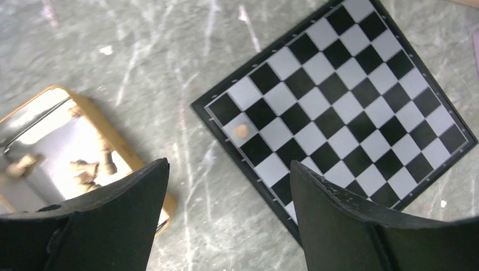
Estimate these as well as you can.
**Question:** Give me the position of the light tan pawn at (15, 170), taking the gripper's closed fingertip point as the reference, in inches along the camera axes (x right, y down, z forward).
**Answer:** (-9.7, 0.8, 4.8)

